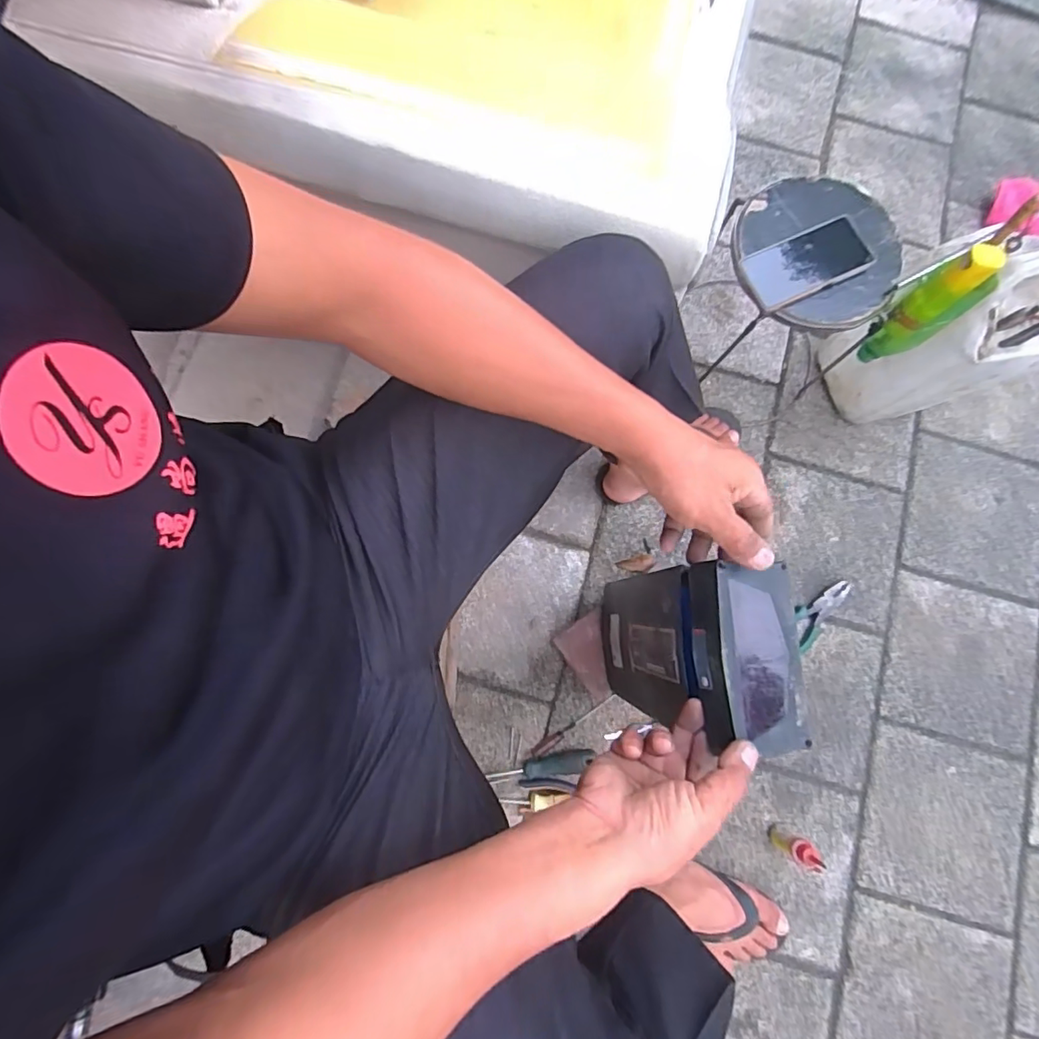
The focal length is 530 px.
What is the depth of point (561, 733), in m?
0.820
